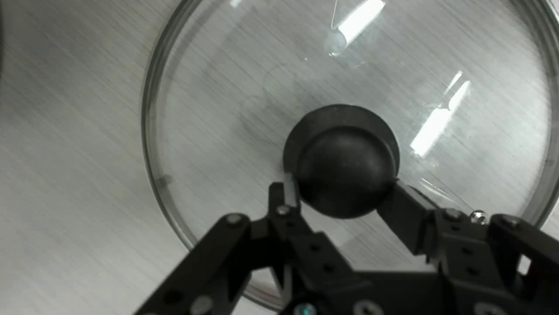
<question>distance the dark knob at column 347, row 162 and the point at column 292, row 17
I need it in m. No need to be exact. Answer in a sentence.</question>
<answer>A string stretched from the dark knob at column 347, row 162 to the point at column 292, row 17 would measure 0.10 m.</answer>
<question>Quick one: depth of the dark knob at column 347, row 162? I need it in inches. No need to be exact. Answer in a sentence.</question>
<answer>From the lens, the dark knob at column 347, row 162 is about 6 in away.</answer>
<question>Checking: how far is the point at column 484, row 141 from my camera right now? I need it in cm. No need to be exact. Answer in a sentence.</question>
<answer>The distance between the lens and the point at column 484, row 141 is 19 cm.</answer>
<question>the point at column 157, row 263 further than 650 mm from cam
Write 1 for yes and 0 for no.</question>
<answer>0</answer>
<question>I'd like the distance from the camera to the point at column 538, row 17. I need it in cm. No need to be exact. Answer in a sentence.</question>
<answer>From the viewpoint of this photo, the point at column 538, row 17 is 17 cm away.</answer>
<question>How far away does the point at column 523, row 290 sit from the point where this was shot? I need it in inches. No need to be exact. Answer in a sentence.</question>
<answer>The point at column 523, row 290 sits 5 in from the camera.</answer>
